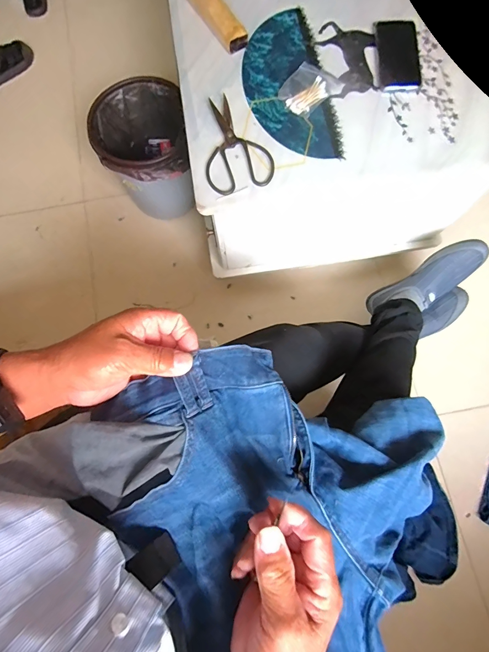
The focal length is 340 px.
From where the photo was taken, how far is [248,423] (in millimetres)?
353

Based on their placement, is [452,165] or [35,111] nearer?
[452,165]

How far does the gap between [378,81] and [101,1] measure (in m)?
1.15

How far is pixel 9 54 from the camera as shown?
114.1cm

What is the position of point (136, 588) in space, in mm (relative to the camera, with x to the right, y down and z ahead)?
(-84, 204, 263)

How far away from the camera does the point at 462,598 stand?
0.86 m

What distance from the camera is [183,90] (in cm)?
62.7

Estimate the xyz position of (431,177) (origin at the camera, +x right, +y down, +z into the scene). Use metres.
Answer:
(0.327, -0.259, 0.590)

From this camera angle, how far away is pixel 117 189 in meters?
1.09

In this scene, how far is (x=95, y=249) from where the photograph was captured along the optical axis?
1001 mm

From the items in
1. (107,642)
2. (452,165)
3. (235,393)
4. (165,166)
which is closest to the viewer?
(107,642)

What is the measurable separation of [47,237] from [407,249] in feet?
3.34

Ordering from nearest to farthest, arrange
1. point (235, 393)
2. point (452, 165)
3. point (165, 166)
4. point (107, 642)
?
point (107, 642) < point (235, 393) < point (452, 165) < point (165, 166)

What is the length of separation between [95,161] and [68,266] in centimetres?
36.6

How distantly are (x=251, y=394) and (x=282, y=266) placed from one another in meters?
0.57

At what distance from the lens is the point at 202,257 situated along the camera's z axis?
964mm

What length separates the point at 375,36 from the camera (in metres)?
0.66

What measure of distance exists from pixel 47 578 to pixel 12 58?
5.124 ft

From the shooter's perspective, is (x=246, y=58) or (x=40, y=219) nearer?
(x=246, y=58)

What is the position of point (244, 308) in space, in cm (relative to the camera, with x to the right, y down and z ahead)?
(0.1, -5.1, 96.7)

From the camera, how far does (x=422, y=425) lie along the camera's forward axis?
0.44 metres

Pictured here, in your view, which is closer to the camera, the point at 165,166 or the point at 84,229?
the point at 165,166

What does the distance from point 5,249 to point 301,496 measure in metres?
1.06
